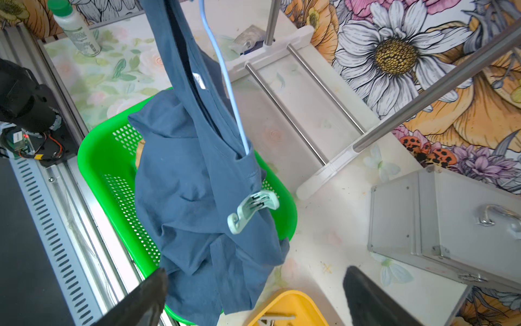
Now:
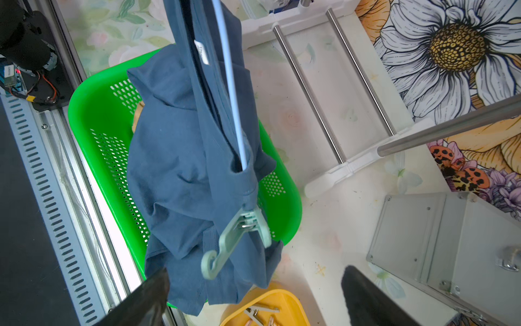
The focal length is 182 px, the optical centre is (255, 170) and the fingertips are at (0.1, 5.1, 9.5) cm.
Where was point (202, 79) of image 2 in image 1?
[199, 102]
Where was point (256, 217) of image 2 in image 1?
[263, 195]
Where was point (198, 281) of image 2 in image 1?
[211, 293]
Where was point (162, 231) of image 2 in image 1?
[172, 250]
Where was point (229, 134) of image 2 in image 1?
[230, 138]
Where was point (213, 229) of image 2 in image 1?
[218, 241]
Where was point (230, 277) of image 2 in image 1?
[241, 283]
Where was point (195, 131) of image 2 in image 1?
[192, 154]
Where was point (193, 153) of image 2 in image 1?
[193, 174]
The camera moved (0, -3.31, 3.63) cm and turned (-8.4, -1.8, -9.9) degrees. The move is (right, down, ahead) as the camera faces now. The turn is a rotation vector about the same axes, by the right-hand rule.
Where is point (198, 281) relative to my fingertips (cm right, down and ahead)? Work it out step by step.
Match in image 1: (211, 293)
Lens distortion: small
Without the rotation = (211, 293) rotated by (8.4, 1.8, 9.9) degrees = (204, 249)
Disparity in y = 249 - 281 = -32 px
Pixels from centre = 249 - 170 = 79 px
Depth = (focal length * move down - pixels from centre * move ahead) / disparity = (182 * (-3.31) - 79 * 3.63) / (-32) = (-602.42 - 286.77) / (-32) = -889.19 / (-32) = 27.8 cm
Right of the camera ≈ -8.8 cm
Down from the camera ≈ 15.7 cm
Offset = (right, down, depth) - fingertips = (-8.8, 15.7, 27.8) - (0.1, 5.1, 9.5) = (-8.9, 10.6, 18.3) cm
Between the fingers? no
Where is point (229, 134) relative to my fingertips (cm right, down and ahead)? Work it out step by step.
Match in image 1: (230, 138)
Lens distortion: small
Without the rotation = (230, 138) rotated by (8.4, 1.8, 9.9) degrees = (243, 106)
Disparity in y = 106 - 134 = -28 px
Pixels from centre = 106 - 170 = -64 px
Depth = (focal length * move down - pixels from centre * move ahead) / disparity = (182 * (-3.31) - (-64) * 3.63) / (-28) = (-602.42 - (-232.32)) / (-28) = -370.1 / (-28) = 13.2 cm
Right of the camera ≈ -1.9 cm
Down from the camera ≈ -2.4 cm
Offset = (right, down, depth) - fingertips = (-1.9, -2.4, 13.2) - (0.1, 5.1, 9.5) = (-2.0, -7.5, 3.7) cm
Between the fingers? no
